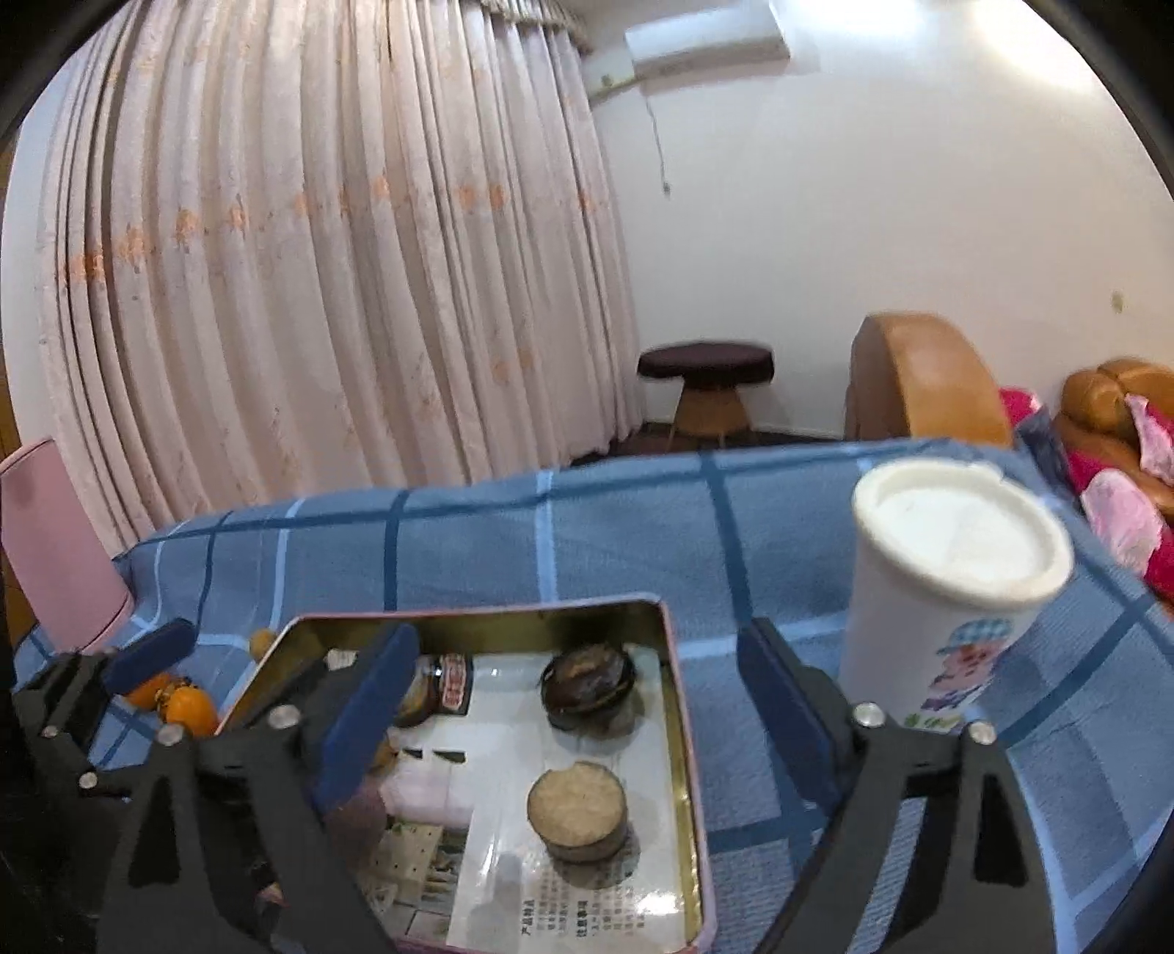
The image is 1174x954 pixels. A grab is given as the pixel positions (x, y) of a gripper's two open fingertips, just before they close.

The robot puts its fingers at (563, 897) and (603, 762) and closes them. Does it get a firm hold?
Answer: Yes

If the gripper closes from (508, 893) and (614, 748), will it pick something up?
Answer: Yes

